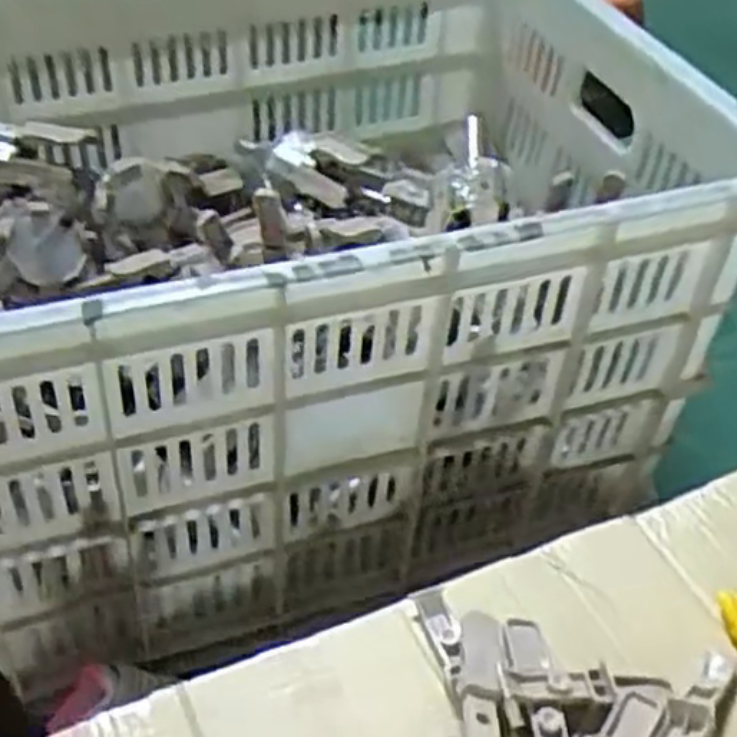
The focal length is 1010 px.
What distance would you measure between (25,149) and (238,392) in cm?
36.8

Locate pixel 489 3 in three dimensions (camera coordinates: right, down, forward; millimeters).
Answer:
(128, -387, 1090)

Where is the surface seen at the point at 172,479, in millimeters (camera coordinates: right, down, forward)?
(-139, 79, 710)

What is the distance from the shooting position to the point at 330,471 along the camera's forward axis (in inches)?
29.85

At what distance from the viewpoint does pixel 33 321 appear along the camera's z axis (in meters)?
0.555

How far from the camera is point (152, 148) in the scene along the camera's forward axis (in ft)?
3.232

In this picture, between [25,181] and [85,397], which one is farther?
[25,181]

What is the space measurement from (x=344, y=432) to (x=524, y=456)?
18.2 centimetres

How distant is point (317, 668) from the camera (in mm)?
529

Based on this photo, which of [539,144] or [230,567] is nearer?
[230,567]

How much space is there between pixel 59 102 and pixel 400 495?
484 mm

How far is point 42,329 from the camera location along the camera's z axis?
1.841 ft

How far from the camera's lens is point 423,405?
74.4 cm

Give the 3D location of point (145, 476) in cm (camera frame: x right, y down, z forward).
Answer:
(-15.7, 7.6, 70.2)

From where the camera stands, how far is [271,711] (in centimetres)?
50.7

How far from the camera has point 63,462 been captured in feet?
2.080

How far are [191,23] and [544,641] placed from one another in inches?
25.71

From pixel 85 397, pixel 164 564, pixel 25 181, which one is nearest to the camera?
pixel 85 397

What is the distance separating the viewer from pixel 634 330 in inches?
30.29

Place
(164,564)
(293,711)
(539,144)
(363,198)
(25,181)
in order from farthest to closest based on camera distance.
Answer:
(539,144)
(363,198)
(25,181)
(164,564)
(293,711)

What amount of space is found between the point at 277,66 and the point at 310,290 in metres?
0.479

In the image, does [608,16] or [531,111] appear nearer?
[608,16]

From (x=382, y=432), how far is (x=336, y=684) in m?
0.252
